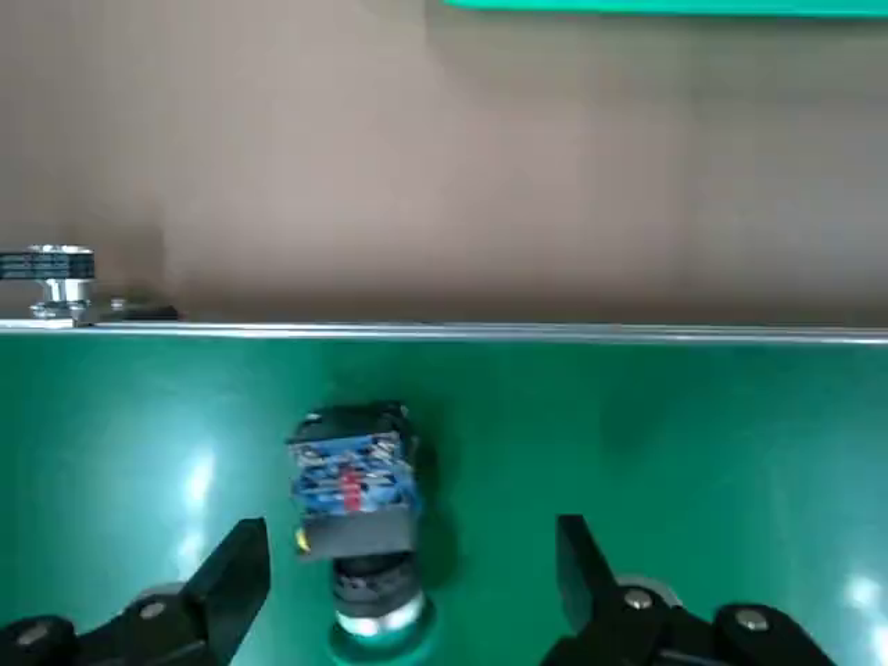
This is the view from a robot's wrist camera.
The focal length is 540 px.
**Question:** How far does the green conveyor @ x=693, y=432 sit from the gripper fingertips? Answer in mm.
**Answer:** My estimate: 102 millimeters.

